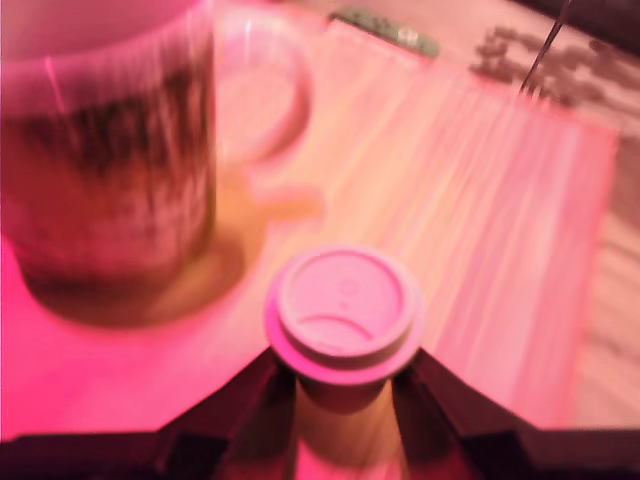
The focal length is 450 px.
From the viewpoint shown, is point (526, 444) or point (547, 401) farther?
point (547, 401)

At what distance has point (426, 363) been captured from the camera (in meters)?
0.103

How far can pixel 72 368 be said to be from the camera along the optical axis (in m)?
0.133

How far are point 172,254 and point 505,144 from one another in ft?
0.529

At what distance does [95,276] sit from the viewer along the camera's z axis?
0.142 metres

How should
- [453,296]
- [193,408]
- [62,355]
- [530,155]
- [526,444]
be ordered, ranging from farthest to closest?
[530,155] > [453,296] > [62,355] > [193,408] > [526,444]

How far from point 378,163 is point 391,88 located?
0.191ft

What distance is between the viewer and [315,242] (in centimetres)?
17.0

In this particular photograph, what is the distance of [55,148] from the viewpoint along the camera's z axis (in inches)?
3.87

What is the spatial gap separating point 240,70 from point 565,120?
0.169 metres

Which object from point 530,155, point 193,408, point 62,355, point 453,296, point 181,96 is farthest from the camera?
point 530,155

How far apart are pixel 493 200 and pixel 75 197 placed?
0.156 meters

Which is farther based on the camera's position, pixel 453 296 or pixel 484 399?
pixel 453 296

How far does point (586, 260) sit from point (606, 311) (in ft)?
0.074

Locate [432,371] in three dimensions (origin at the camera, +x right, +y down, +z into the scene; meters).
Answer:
(0.024, 0.028, 0.099)

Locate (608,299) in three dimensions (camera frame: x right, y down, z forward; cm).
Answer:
(10.6, 2.1, 16.9)

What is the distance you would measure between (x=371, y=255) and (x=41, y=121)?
0.244ft

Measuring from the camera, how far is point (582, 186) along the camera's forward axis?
20.5 cm

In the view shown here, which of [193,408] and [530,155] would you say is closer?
[193,408]

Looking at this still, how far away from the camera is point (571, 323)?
0.528 feet

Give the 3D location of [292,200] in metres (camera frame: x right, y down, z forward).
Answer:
(-0.012, -0.018, 0.181)

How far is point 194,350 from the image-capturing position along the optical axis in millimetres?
140

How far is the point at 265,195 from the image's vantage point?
0.595ft
